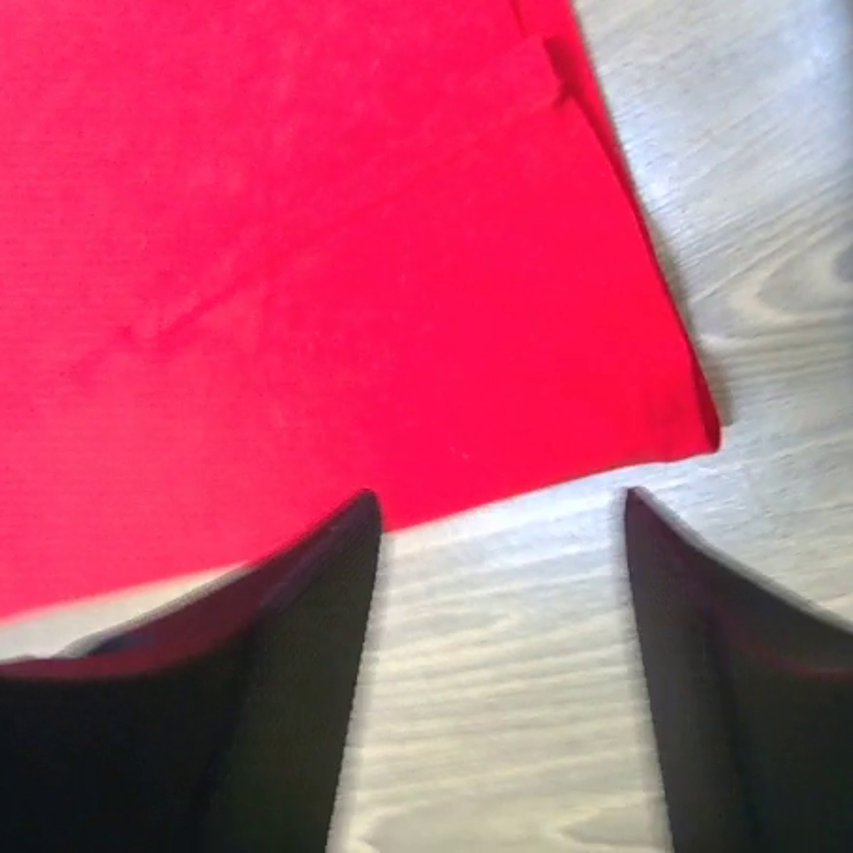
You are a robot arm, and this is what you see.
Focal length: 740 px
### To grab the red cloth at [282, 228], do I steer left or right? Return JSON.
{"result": "left"}

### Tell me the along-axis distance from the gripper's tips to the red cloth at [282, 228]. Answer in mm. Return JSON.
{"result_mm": 132}

